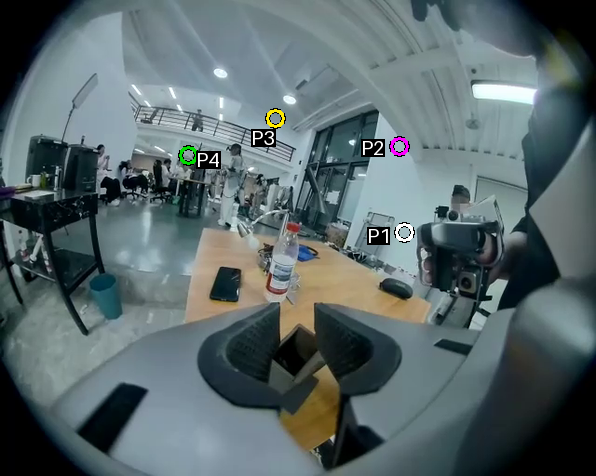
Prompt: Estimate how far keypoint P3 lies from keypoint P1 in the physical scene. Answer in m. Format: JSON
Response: {"answer_m": 6.37}

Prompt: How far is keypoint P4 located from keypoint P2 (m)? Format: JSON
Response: {"answer_m": 6.66}

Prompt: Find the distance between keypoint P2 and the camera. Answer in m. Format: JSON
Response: {"answer_m": 2.46}

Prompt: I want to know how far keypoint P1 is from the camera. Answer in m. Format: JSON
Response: {"answer_m": 2.36}

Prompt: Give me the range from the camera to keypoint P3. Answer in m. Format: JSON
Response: {"answer_m": 4.92}

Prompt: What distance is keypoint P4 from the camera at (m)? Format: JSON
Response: {"answer_m": 4.03}

